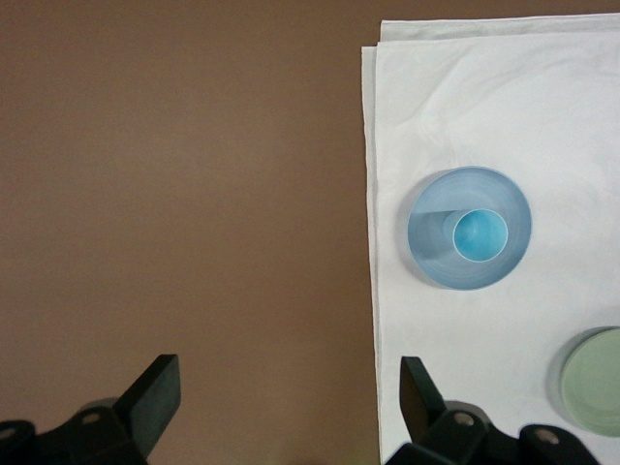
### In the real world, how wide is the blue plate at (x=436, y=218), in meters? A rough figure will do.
0.20 m.

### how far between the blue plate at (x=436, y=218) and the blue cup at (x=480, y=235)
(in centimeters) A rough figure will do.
7 cm.

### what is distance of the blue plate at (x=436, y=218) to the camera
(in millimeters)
604 mm.

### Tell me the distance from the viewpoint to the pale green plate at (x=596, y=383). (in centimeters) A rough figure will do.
64 cm.

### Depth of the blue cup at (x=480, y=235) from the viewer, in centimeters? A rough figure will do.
57 cm.

